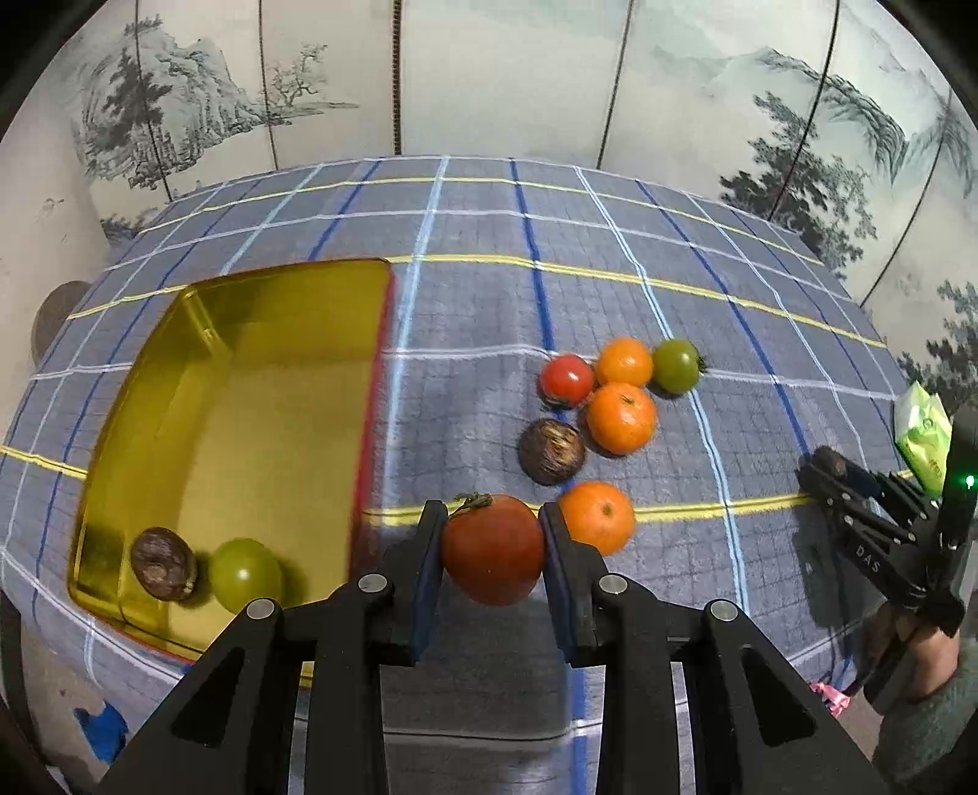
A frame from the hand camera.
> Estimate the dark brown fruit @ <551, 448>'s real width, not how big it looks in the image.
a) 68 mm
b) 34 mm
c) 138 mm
b
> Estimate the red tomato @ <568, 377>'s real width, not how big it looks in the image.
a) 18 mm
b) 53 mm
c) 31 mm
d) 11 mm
c
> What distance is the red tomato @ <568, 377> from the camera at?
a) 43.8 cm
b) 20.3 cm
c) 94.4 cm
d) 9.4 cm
b
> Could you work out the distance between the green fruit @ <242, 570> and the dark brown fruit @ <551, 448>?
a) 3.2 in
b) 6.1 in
b
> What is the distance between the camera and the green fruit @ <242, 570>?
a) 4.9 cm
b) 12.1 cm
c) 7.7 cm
b
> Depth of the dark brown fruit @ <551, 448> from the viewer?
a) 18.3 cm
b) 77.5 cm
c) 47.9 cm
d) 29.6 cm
a
